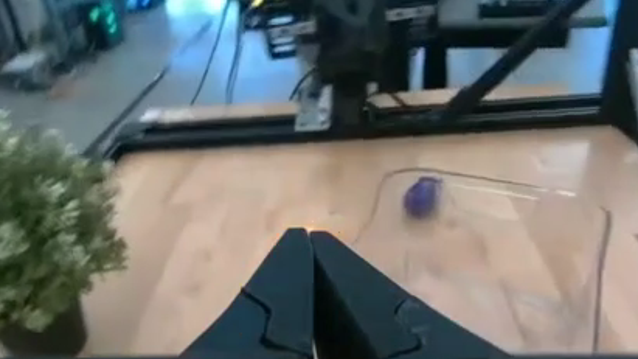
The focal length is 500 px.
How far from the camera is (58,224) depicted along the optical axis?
1.076 feet

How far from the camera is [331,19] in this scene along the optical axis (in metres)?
0.498

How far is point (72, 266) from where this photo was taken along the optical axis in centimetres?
33.7

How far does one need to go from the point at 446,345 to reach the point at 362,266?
0.091ft

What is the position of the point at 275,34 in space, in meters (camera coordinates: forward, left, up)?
(0.533, 0.048, 0.155)

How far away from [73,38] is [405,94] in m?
4.595

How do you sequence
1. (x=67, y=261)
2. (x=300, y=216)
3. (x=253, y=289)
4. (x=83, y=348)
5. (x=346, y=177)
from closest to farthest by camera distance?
1. (x=253, y=289)
2. (x=67, y=261)
3. (x=83, y=348)
4. (x=300, y=216)
5. (x=346, y=177)

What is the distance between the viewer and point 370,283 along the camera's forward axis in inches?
3.20

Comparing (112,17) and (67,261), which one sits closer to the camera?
(67,261)

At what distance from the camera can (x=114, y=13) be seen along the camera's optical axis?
4.730m

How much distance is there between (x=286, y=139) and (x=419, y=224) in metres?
0.284

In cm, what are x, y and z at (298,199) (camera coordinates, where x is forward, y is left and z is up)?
(63.0, 2.7, -2.5)

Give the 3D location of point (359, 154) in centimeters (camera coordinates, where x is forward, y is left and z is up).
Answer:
(72.1, -5.5, 3.6)

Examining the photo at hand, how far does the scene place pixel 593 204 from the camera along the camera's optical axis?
0.573 meters

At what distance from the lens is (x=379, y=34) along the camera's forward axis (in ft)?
1.686

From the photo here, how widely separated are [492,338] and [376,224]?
0.184 metres

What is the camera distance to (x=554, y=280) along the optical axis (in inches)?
18.80

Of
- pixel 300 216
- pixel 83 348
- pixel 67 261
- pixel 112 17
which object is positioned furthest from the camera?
pixel 112 17

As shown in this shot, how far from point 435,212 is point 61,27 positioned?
15.921 feet

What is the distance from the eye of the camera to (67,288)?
1.126 feet

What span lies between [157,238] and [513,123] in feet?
1.694

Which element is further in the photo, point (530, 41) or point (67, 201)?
point (530, 41)

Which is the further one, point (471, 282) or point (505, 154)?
point (505, 154)
